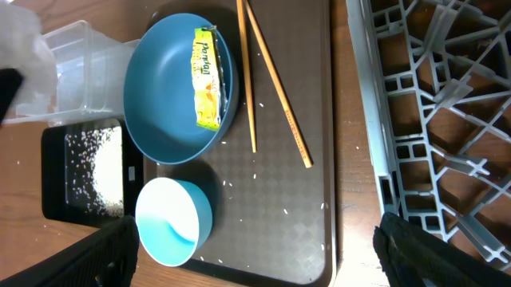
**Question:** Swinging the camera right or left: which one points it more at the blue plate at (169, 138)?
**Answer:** Left.

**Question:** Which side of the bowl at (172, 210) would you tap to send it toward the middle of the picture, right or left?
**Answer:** Left.

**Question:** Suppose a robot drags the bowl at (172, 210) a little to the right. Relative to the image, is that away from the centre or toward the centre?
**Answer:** Toward the centre.

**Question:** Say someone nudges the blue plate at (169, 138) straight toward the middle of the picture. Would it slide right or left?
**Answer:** Right.

